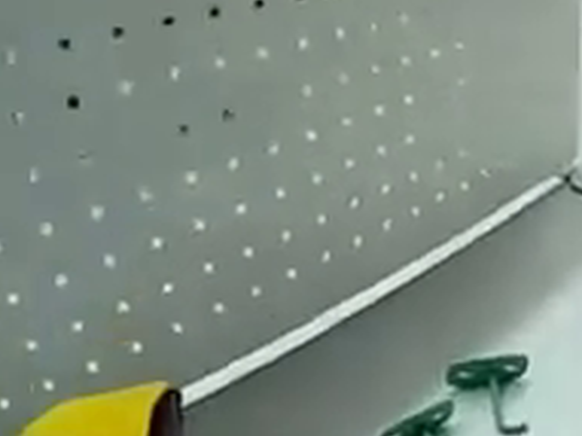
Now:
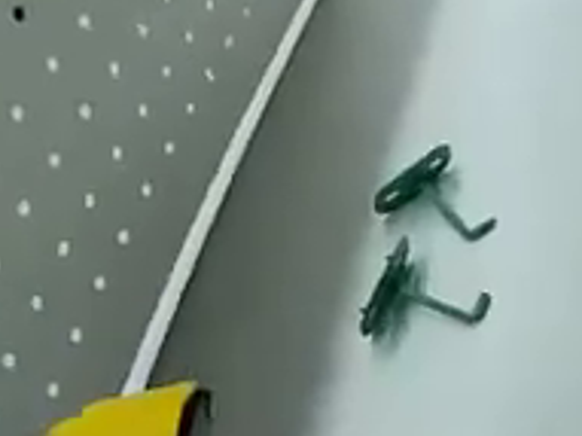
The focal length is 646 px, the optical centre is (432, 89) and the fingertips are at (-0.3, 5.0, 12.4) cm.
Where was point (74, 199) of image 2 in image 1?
[197, 260]
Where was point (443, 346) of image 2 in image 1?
out of view
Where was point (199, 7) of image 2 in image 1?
[401, 173]
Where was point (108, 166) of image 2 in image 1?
[235, 256]
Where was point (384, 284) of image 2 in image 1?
[413, 423]
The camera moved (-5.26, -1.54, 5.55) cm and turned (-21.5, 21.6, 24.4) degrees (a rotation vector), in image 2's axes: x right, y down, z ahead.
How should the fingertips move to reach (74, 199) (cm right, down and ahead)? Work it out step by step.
Match in image 1: (197, 260)
Lens distortion: too large to triangulate
Depth ≈ 22.7 cm
Right of the camera ≈ -14.3 cm
Down from the camera ≈ 4.4 cm
Offset = (right, down, depth) − fingertips = (-14.3, 4.4, 22.7) − (-0.3, 5.0, 12.4) = (-14.0, -0.6, 10.3) cm
Between the fingers? no
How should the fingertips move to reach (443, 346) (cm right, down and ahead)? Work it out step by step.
Match in image 1: out of view, so can't triangulate
Depth ≈ 24.1 cm
Right of the camera ≈ 0.4 cm
Down from the camera ≈ 10.1 cm
Offset = (right, down, depth) − fingertips = (0.4, 10.1, 24.1) − (-0.3, 5.0, 12.4) = (0.7, 5.1, 11.7) cm
Between the fingers? no
